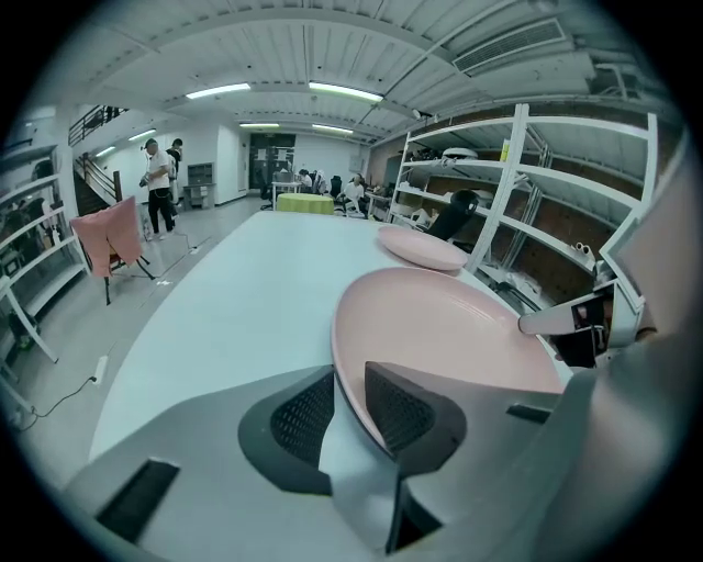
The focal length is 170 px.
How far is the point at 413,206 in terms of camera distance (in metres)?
3.18

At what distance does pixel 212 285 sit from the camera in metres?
0.20

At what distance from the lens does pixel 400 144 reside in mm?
3675

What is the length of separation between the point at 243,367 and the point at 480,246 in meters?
1.64

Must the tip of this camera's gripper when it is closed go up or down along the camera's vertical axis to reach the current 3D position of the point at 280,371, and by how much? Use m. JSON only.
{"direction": "down", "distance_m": 0.025}

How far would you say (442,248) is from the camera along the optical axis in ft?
1.55

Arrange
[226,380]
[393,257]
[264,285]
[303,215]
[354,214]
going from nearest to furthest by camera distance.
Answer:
[226,380] → [264,285] → [393,257] → [303,215] → [354,214]

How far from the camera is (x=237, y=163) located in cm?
442.5

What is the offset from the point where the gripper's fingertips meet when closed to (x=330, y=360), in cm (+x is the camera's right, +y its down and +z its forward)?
(-2.7, 2.1, 3.3)

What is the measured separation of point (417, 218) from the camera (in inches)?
87.55

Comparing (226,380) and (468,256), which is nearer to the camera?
(226,380)

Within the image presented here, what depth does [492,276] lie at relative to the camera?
1.09 meters

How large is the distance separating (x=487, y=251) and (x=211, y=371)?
1.78 meters

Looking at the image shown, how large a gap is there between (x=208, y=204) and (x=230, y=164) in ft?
5.24

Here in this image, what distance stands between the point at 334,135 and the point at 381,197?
3262 mm

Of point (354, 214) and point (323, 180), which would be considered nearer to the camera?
point (354, 214)

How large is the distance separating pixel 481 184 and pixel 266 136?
6.97m

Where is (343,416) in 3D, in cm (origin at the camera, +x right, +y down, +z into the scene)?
(-0.5, 10.1, 10.2)

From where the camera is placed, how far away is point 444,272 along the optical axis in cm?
35.9

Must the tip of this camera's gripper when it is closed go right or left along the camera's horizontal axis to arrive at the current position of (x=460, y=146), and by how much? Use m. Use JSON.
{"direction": "right", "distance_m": 1.547}

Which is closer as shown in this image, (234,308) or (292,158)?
(234,308)

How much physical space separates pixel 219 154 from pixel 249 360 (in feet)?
19.86

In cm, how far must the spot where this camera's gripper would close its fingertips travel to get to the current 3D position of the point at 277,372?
7.5

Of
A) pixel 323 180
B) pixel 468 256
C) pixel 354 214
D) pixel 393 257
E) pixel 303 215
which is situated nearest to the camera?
pixel 393 257

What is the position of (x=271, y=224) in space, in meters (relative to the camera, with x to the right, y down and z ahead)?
(-0.234, -0.164, 0.454)

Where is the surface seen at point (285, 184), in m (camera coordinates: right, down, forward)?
(-1.485, -2.149, 3.323)

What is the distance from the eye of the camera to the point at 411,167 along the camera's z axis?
2.46 metres
